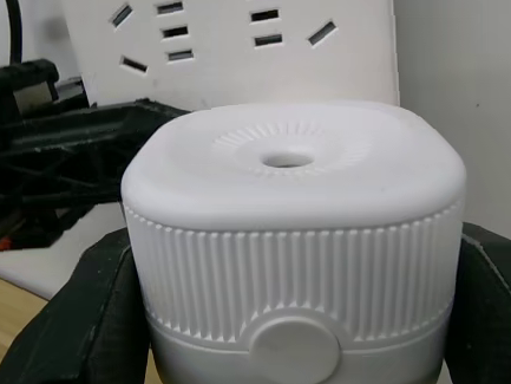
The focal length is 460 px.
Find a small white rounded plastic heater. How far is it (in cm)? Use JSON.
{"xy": [294, 229], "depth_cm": 6.3}
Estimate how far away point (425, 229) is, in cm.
6.4
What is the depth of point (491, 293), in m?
0.070
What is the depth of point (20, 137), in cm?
12.8
